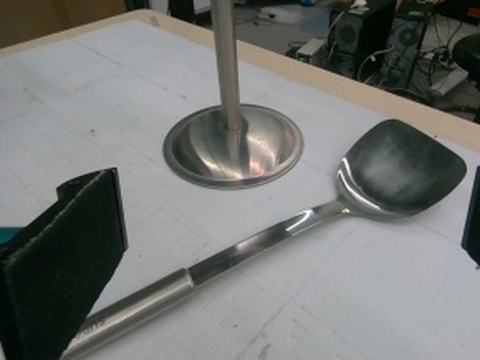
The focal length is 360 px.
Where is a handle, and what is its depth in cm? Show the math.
Position in the image: (106, 324)
Opposite edges: (115, 303), (130, 329)
Size in the image = sqrt((130 - 115)^2 + (329 - 303)^2) = 30 px
Actual size ≈ 1.9 cm
Distance from the camera = focal length * actual size / size in the image = 360 * 1.9 / 30 = 22.8 cm
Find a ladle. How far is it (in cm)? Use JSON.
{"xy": [399, 171], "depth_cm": 31.4}
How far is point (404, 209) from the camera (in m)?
0.29
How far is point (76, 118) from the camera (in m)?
0.43
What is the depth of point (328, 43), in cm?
175.1
